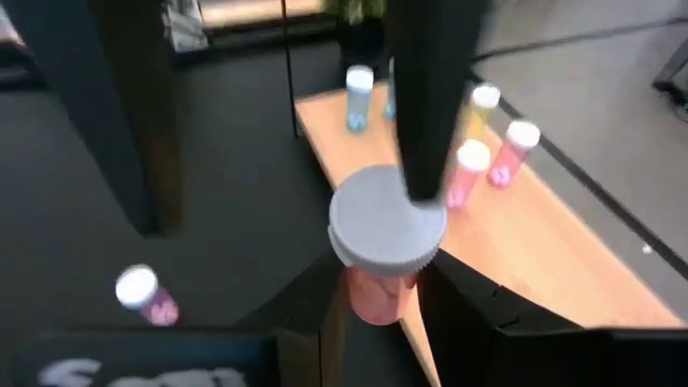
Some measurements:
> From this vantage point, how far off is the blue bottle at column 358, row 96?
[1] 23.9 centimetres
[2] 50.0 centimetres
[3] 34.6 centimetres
3
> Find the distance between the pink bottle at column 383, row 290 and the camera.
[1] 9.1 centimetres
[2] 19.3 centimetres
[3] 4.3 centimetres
1
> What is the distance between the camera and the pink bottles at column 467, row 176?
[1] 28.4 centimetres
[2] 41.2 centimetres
1
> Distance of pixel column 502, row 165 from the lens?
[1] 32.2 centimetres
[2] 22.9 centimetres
1
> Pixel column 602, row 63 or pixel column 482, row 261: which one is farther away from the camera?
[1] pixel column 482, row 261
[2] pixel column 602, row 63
2
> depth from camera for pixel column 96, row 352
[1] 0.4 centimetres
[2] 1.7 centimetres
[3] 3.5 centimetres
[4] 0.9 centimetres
3
